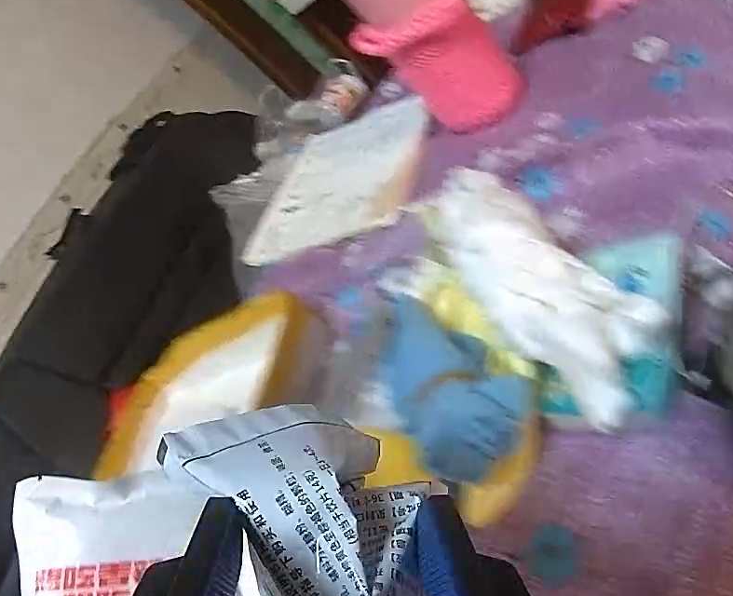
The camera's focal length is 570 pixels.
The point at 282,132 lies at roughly 1.347 m from the camera.
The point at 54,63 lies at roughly 1.457 m from the camera.
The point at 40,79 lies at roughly 1.429 m from the camera.
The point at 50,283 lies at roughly 1.271 m from the camera.
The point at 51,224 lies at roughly 1.398 m from the camera.
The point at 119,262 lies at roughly 1.289 m from the camera.
